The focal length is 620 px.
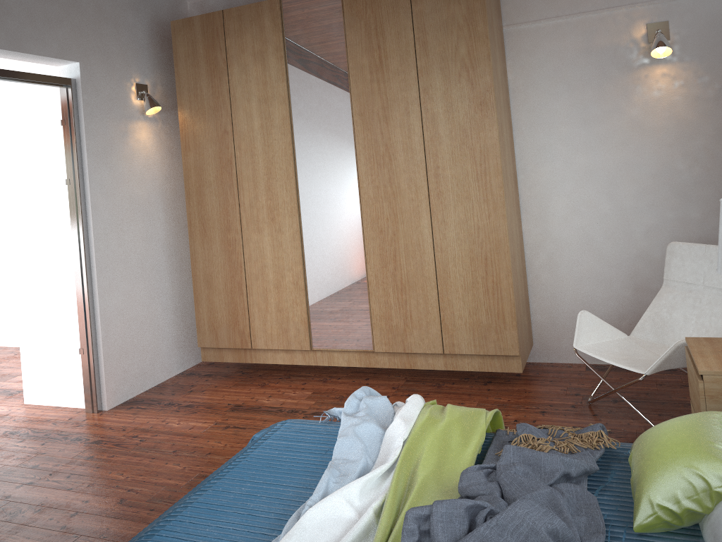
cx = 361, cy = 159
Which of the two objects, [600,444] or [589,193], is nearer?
[600,444]

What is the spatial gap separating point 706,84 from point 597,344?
1.67m

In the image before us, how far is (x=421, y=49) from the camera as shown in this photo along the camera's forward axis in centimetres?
365

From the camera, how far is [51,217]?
400 cm

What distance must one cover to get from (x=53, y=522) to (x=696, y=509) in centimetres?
243

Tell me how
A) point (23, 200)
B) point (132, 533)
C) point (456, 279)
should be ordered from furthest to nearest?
point (23, 200) > point (456, 279) > point (132, 533)

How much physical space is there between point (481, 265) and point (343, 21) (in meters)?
1.71

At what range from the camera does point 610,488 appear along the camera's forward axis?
1882 mm

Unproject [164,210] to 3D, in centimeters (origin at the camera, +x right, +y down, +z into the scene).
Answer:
(-143, 37, 449)

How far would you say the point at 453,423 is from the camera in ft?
7.31

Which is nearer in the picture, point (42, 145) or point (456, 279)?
point (456, 279)

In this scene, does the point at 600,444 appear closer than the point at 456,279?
Yes

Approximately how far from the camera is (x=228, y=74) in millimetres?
4163

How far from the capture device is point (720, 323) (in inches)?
117

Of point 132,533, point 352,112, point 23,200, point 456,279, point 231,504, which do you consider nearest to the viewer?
point 231,504

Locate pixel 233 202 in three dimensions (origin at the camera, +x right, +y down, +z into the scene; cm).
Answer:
(-86, 29, 416)

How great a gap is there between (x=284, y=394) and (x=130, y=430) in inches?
35.7

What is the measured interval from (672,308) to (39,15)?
3.94 metres

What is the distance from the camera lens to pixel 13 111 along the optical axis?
4.11 m

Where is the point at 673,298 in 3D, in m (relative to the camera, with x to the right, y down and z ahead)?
(1.68, 0.75, 3.30)

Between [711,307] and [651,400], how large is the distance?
0.60 m

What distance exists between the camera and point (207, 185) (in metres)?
4.23

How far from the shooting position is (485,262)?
3.53 m
